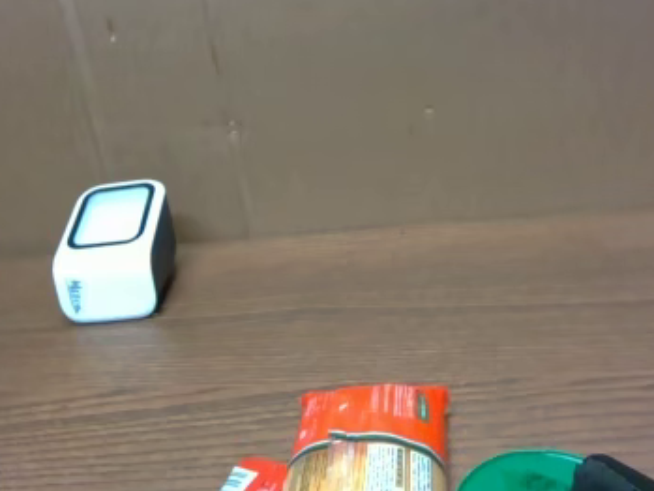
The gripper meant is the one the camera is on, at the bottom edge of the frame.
(1) Work out how far left or right the slim red stick packet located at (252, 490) is from the claw. (in centimetres)
Solution: Probably 1.7cm left.
(2) How much farther forward along the gripper's pointing direction is the slim red stick packet than the fingertips, in centimetres?
Solution: The slim red stick packet: 17.0cm.
